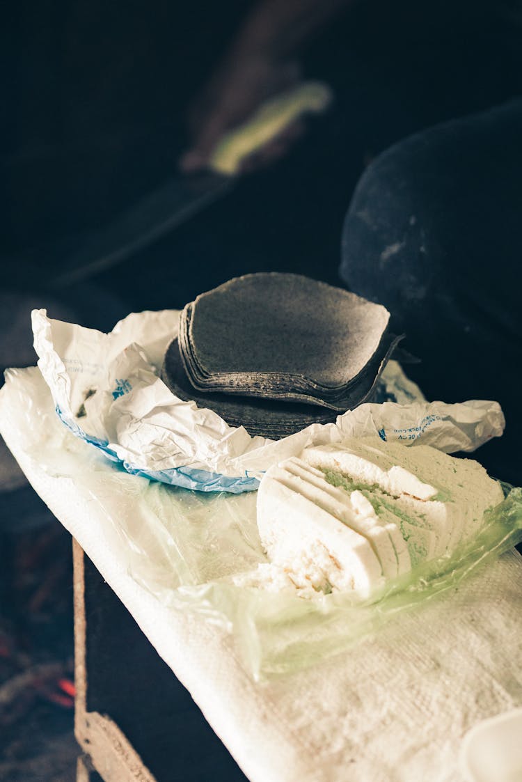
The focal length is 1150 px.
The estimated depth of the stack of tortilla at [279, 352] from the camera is 77.3 cm.
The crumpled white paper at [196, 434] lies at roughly 70.8 cm from the camera.
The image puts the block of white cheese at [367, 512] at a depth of 62.0 cm.
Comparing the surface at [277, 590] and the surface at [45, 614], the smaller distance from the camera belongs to the surface at [277, 590].
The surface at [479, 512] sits 66.5 cm from the camera.
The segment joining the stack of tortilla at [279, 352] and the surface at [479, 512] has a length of 18.4 cm.
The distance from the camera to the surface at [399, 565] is 61.6 cm.
